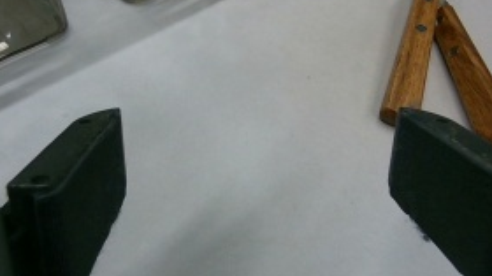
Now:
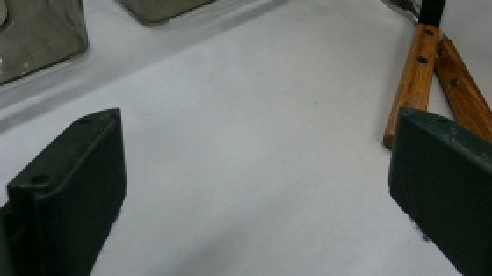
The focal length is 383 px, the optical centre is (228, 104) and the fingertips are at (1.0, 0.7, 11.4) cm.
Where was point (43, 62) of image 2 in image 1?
[19, 45]
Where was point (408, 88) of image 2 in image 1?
[406, 58]
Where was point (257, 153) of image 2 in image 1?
[247, 133]
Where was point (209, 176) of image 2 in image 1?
[197, 159]
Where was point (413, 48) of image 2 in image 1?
[412, 16]
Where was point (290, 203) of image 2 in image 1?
[282, 184]
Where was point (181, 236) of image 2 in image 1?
[168, 223]
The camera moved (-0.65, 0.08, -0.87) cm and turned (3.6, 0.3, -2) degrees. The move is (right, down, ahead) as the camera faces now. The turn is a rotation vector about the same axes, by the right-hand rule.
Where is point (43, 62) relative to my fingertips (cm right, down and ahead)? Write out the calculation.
Same point in image 1: (19, 45)
Lens distortion: small
With the camera's turn undone = (19, 45) rotated by (-3.6, -0.3, 2) degrees = (20, 62)
Disparity in x = 20 - 43 = -23 px
Pixels from centre = 20 - 228 = -208 px
Depth = (focal length × move right - pixels from centre × move ahead) / disparity = (383 × (-0.65) - (-208) × (-0.87)) / (-23) = (-248.95 - 180.96) / (-23) = -429.91 / (-23) = 18.7 cm
Right of the camera = (x - centre x) × depth / focal length = (43 - 228) × 18.7 / 383 = -9.0 cm
Down from the camera = (y - centre y) × depth / focal length = (62 - 104) × 18.7 / 383 = -2.1 cm
From the fingertips = (right, down, depth) - fingertips = (-9.0, -2.1, 18.7) - (1.0, 0.7, 11.4) = (-10.0, -2.8, 7.3) cm
Would closing now pinch that exact spot? no
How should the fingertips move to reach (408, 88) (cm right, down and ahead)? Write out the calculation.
Same point in image 1: (406, 58)
Lens distortion: small
With the camera's turn undone = (406, 58) rotated by (-3.6, -0.3, 2) degrees = (404, 88)
Disparity in x = 404 - 408 = -4 px, too small to triangulate
Estimated depth ≈ 19.8 cm
Right of the camera = (x - centre x) × depth / focal length = (408 - 228) × 19.8 / 383 = 9.3 cm
Down from the camera = (y - centre y) × depth / focal length = (88 - 104) × 19.8 / 383 = -0.8 cm
From the fingertips = (right, down, depth) - fingertips = (9.3, -0.8, 19.8) - (1.0, 0.7, 11.4) = (8.3, -1.5, 8.4) cm
Would closing now pinch that exact spot? no
